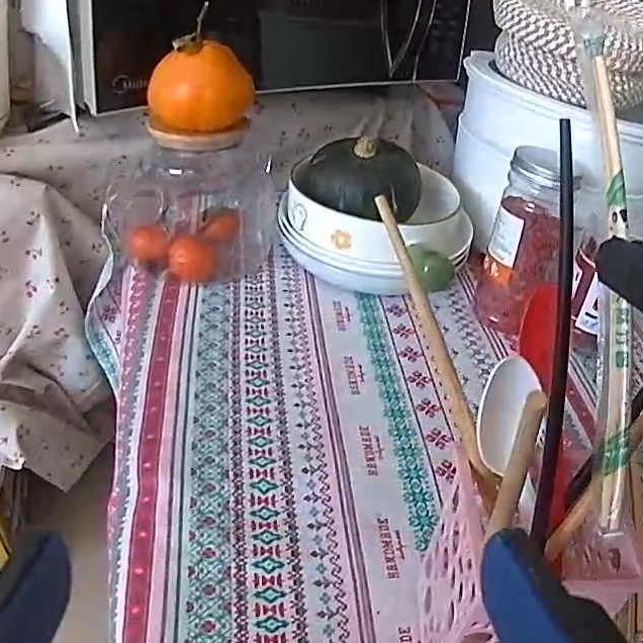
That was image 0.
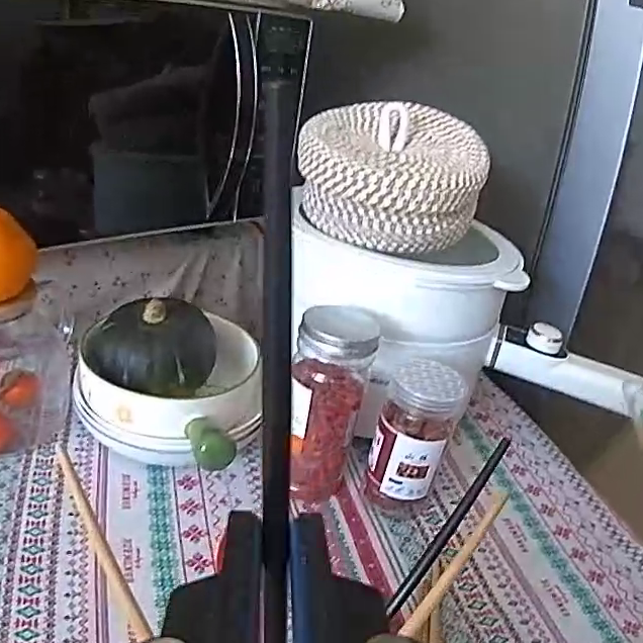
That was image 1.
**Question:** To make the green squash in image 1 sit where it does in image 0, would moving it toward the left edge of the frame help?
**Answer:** no

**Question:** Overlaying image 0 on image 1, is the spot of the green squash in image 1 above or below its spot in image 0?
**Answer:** below

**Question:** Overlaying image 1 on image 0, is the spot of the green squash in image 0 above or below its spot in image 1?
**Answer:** above

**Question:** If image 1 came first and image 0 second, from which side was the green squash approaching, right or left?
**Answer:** left

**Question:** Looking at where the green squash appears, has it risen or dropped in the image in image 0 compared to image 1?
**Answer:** risen

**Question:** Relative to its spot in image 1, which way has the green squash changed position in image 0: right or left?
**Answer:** right

